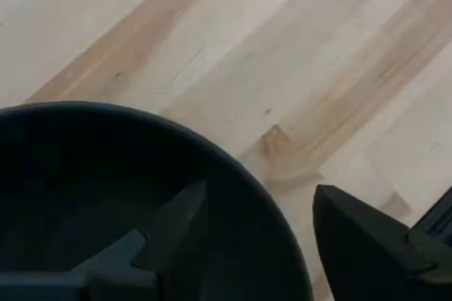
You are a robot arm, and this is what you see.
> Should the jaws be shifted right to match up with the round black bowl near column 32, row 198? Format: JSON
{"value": false}
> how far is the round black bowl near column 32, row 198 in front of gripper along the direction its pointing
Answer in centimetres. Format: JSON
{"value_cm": 4}
